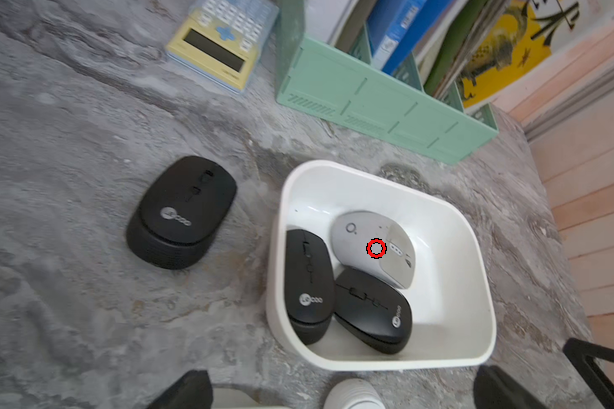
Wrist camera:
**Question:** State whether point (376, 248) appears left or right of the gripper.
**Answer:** right

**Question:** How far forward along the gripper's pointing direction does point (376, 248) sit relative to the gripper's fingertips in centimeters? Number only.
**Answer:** 18.2

